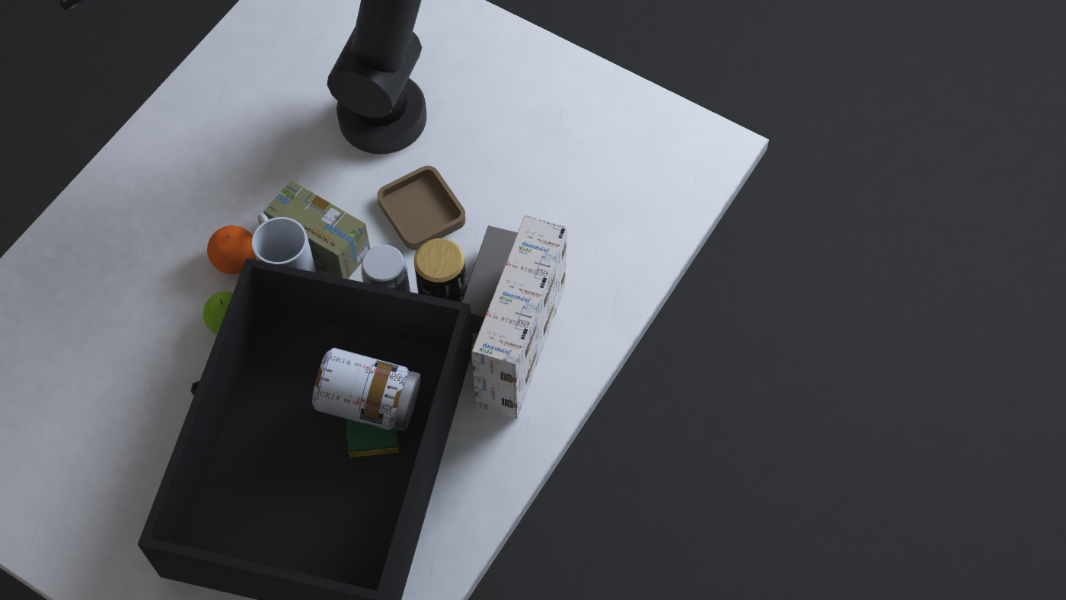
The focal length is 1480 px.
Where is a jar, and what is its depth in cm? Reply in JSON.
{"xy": [365, 390], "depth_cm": 184.4}
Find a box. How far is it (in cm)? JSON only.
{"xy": [323, 229], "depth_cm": 199.7}
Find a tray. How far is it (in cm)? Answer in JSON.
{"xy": [421, 207], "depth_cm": 209.9}
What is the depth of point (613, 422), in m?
2.933
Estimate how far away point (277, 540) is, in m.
1.861
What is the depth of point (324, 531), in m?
1.867
